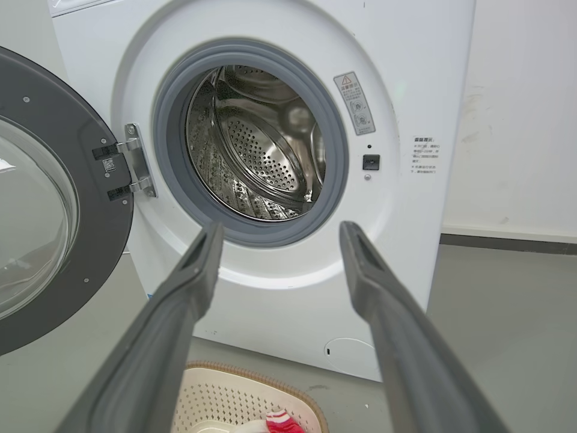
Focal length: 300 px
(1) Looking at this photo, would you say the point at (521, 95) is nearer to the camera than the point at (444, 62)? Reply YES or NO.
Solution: NO
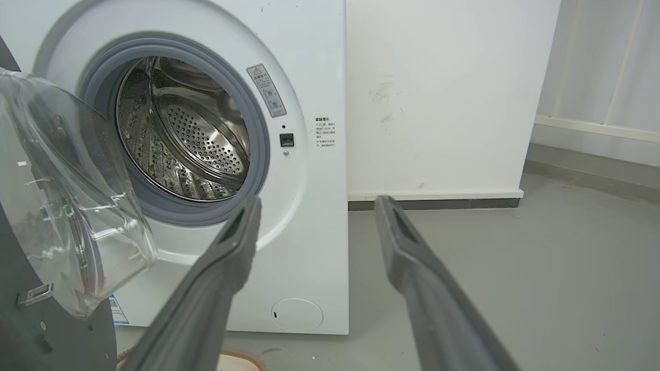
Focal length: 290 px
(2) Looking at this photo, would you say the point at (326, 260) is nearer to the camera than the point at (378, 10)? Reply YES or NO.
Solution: YES
